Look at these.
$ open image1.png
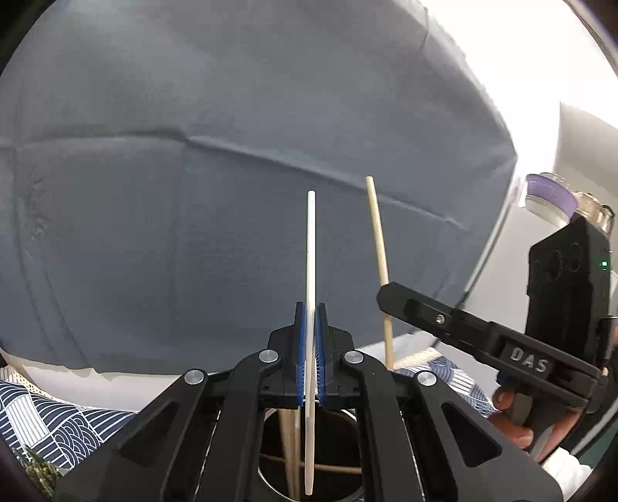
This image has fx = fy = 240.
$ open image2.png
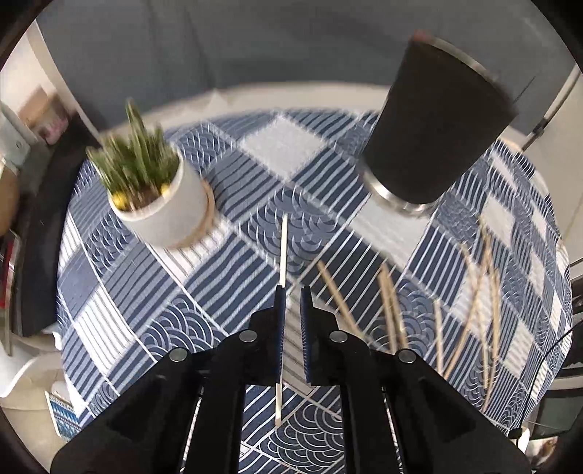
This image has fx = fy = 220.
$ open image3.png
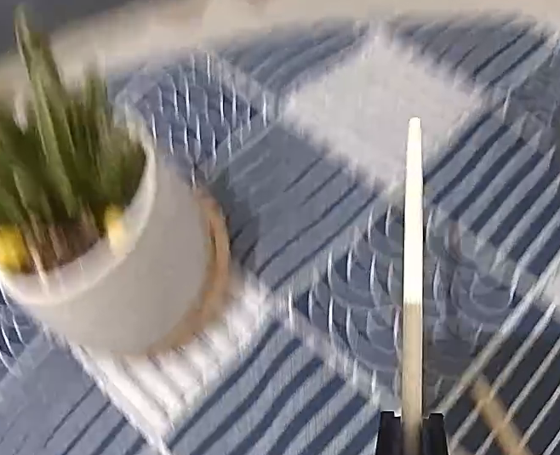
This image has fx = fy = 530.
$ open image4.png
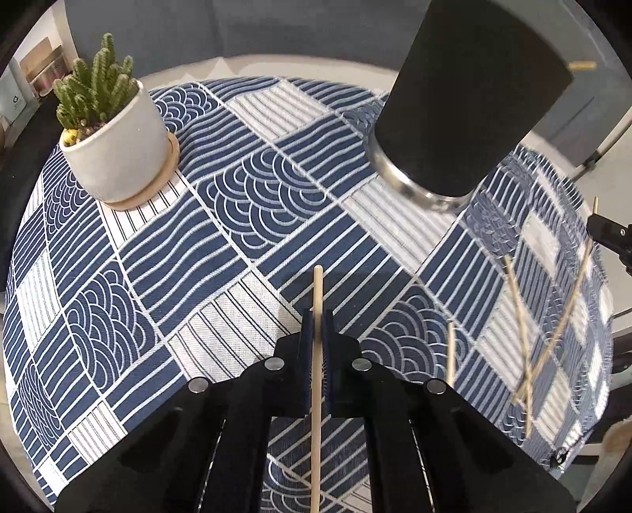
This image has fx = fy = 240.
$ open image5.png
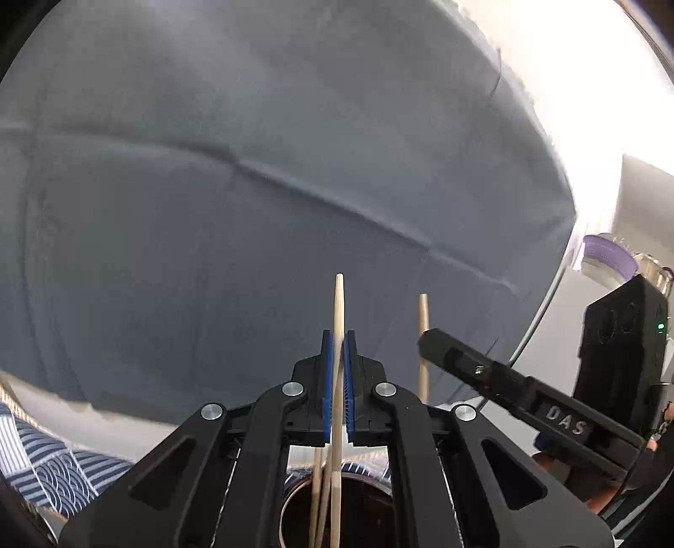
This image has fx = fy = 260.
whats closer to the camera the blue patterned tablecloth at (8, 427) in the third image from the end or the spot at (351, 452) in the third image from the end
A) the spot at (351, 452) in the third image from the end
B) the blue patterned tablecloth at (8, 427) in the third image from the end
A
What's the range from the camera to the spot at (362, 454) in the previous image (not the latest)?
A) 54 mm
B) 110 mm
B
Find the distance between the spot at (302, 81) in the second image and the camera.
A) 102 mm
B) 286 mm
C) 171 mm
B
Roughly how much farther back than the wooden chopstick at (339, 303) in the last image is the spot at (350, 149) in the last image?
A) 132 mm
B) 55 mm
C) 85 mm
B
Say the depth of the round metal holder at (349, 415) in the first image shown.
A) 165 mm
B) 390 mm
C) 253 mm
A
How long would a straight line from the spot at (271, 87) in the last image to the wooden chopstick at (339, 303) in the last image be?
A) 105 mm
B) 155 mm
B
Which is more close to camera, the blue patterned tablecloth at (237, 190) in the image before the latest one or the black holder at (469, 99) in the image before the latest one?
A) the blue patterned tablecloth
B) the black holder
B
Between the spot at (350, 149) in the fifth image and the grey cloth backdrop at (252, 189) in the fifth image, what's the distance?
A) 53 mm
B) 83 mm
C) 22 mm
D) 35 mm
B
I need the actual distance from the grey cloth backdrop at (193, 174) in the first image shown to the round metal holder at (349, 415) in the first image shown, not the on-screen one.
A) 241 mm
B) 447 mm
A
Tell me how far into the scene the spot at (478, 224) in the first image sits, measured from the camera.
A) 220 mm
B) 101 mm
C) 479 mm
C
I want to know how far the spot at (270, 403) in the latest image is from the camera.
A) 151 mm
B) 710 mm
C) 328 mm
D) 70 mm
D
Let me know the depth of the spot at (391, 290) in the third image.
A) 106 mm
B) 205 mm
B
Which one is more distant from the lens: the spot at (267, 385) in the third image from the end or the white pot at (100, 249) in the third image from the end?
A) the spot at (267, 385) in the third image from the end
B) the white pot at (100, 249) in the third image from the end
A
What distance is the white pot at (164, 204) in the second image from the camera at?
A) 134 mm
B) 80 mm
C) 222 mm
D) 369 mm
A
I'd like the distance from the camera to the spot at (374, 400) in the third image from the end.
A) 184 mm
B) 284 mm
A
